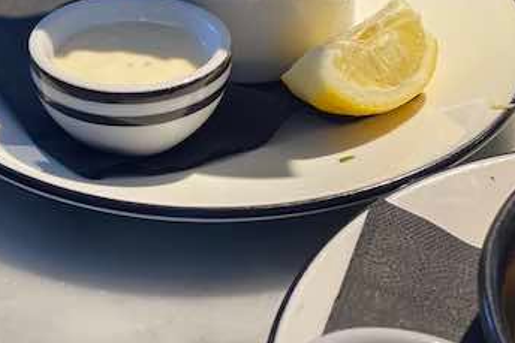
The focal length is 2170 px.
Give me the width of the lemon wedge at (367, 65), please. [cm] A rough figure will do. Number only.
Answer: 3
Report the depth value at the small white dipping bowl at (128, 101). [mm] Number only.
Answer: 670
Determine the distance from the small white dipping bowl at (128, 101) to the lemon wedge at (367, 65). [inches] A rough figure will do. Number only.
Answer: 3
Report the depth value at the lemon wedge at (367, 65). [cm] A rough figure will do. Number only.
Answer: 71
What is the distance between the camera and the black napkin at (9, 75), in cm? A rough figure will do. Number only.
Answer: 73
